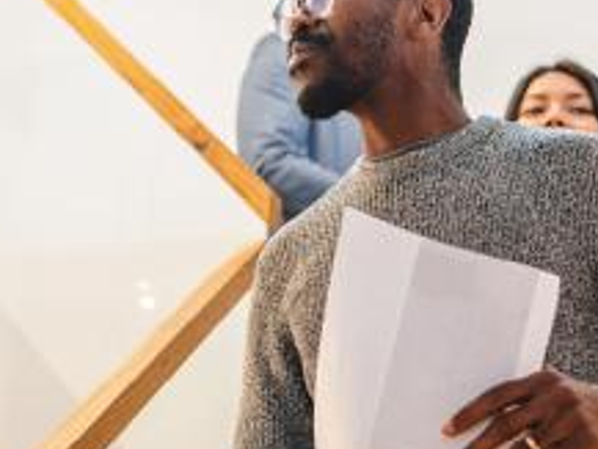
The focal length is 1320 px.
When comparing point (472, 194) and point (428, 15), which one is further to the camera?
point (428, 15)

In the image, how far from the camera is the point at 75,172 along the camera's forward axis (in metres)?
2.70

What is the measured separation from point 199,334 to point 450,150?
1.23 m

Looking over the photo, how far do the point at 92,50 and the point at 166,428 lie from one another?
92cm

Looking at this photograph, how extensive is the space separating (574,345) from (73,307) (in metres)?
1.54

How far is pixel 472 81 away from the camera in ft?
11.8

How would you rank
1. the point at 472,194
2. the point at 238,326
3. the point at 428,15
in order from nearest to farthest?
the point at 472,194
the point at 428,15
the point at 238,326

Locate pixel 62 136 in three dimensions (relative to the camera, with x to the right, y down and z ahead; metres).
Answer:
(-0.48, -0.18, 2.70)

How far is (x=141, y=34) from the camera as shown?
404 centimetres

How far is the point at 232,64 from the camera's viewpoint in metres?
3.91

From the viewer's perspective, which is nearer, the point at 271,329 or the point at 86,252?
the point at 271,329

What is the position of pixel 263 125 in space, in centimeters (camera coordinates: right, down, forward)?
(-7, -19, 251)

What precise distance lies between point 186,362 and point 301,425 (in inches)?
43.9

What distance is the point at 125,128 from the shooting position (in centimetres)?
273

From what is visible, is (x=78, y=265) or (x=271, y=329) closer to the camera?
(x=271, y=329)

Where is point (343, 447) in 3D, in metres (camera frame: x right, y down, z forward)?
(0.03, 0.16, 0.91)

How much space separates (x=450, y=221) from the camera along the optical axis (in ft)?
3.72

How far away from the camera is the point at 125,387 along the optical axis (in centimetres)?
213

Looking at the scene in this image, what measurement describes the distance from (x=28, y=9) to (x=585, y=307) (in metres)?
2.00

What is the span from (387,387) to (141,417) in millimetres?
1340

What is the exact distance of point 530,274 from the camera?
87cm

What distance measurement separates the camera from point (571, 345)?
107 cm

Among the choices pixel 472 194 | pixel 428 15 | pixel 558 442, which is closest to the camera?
pixel 558 442
